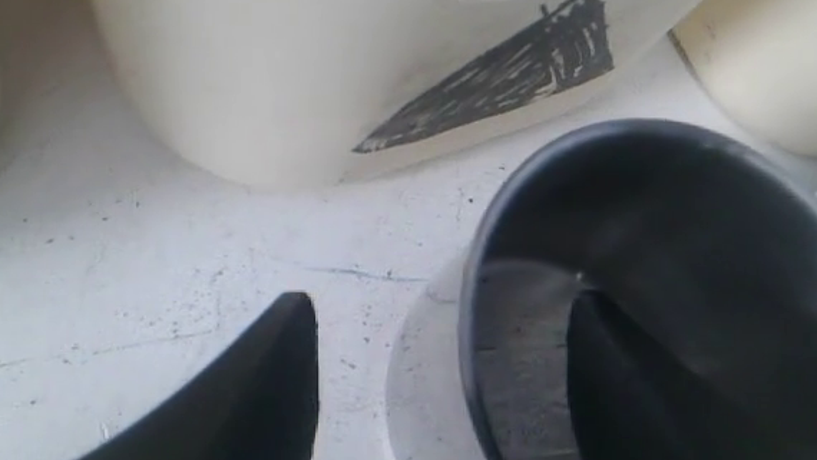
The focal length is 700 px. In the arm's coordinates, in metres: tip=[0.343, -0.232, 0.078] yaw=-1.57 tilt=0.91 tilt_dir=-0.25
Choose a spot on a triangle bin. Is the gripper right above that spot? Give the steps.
Triangle bin: at (264, 15)
Where the gripper would land: (362, 404)
Offset right in the image ≈ -0.038 m
Offset up in the image ≈ 0.041 m
Image right, in the arm's axes = (cos(yaw), sin(yaw)) = (cos(-1.57), sin(-1.57)) = (0.001, -1.000)
Image up, in the arm's axes = (-sin(yaw), cos(yaw)) = (1.000, 0.001)
Move = offset right × image right + offset up × image up = -0.038 × (0.001, -1.000) + 0.041 × (1.000, 0.001) = (0.041, 0.038) m
Target = tip + move = (0.343, -0.232) + (0.041, 0.038) = (0.384, -0.194) m
Distance to move = √(0.041² + 0.038²) = 0.056 m
Lined up (within 0.02 m)? 0.056 ≥ 0.02, so no
